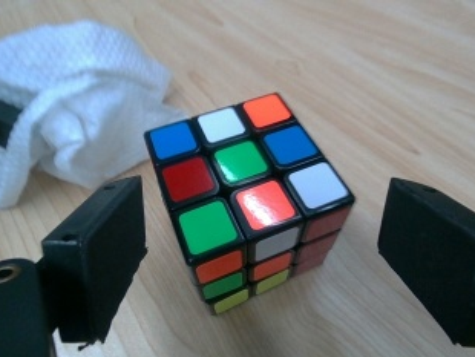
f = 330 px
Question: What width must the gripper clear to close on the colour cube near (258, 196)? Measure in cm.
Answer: 5cm

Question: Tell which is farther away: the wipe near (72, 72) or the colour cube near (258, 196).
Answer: The wipe

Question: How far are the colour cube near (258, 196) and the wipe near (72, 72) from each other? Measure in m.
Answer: 0.10m

